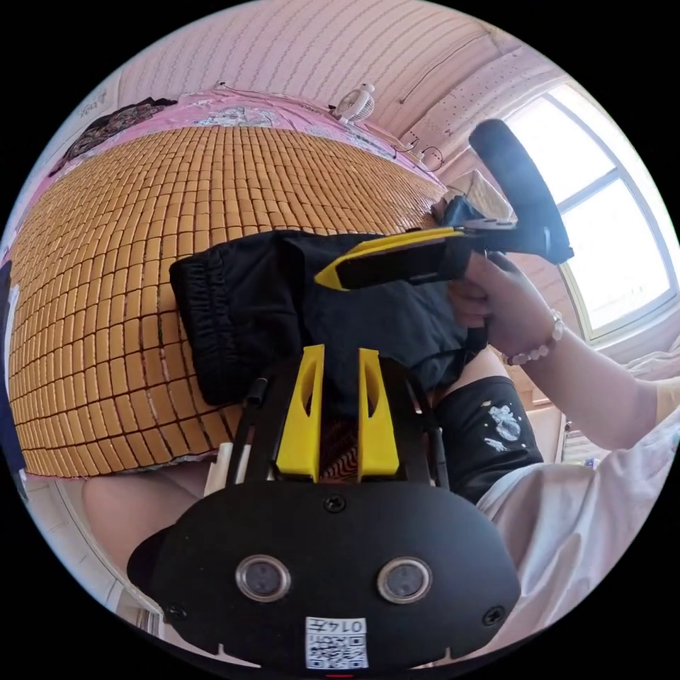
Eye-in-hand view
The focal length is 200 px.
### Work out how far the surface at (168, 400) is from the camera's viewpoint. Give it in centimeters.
16.0 centimeters

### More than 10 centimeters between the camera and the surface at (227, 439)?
Yep

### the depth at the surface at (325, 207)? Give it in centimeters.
36.1 centimeters

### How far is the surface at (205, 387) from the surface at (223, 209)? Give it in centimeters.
29.1 centimeters

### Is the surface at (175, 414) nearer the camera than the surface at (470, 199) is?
Yep

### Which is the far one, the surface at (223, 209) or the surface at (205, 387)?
The surface at (223, 209)

